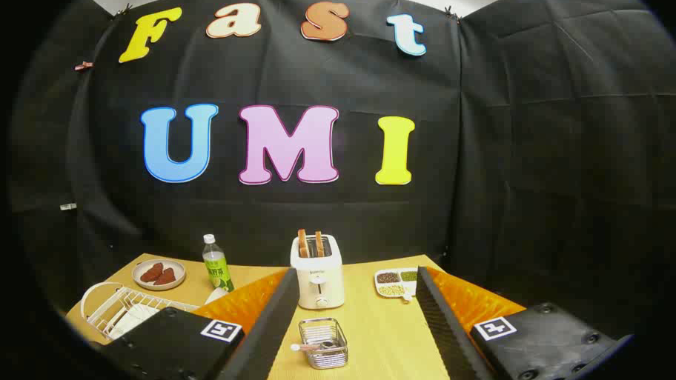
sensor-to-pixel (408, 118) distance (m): 0.90
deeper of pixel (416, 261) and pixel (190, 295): pixel (416, 261)
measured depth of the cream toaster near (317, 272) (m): 0.51
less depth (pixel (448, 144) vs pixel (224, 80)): pixel (224, 80)
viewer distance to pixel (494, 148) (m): 0.85
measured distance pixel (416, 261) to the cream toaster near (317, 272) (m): 0.44
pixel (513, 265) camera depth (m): 0.75
